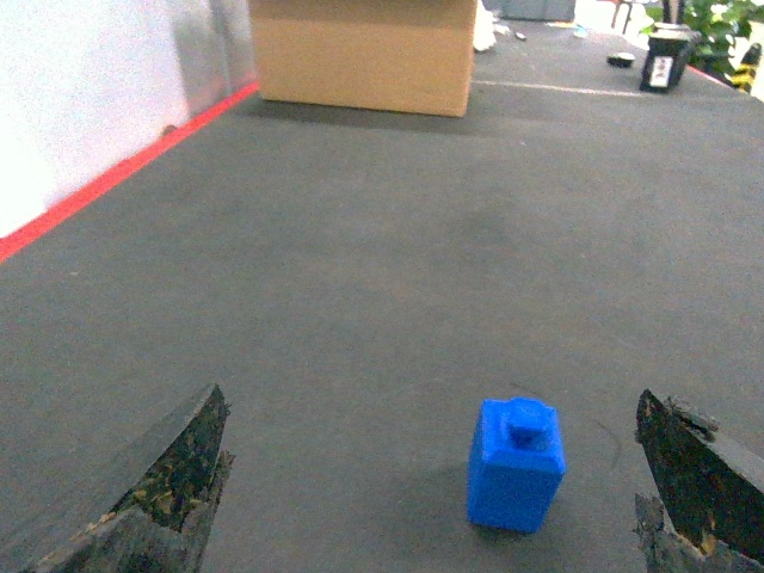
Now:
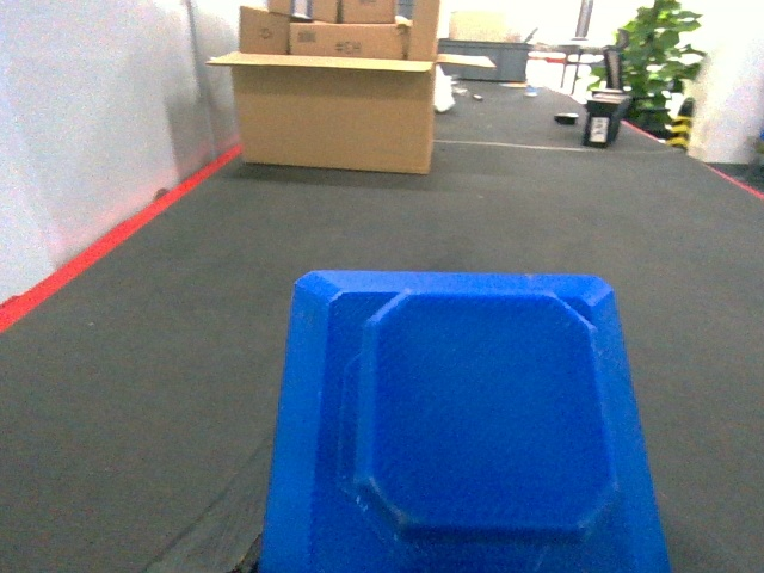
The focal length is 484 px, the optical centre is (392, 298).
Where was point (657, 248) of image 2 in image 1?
[731, 208]
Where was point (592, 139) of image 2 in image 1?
[652, 82]
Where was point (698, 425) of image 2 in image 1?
out of view
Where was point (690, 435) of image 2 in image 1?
out of view
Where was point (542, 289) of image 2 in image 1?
moved
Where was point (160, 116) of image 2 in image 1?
[167, 41]
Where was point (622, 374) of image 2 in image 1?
on the gripper
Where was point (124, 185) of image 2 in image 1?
[126, 119]
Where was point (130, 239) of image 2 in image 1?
[130, 179]
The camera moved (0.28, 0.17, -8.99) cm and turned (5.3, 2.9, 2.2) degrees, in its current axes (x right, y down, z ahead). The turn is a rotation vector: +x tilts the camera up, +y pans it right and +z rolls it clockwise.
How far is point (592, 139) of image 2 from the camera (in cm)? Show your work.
Match in image 1: (652, 82)
Lens distortion: small
With the camera's turn undone = (652, 82) rotated by (-5.3, -2.9, -2.2) degrees = (606, 130)
Shift in x = 606 - 592 = 14 px
Pixels from centre = 606 - 392 = 214 px
Depth = (focal length × move right - pixels from centre × move ahead) / shift = (484 × 0.28 - 214 × (-8.99)) / 14 = (135.52 - (-1923.86)) / 14 = 2059.38 / 14 = 147.1 cm
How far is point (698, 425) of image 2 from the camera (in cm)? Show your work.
Match in image 1: out of view, so can't triangulate
Estimated depth ≈ 47.1 cm
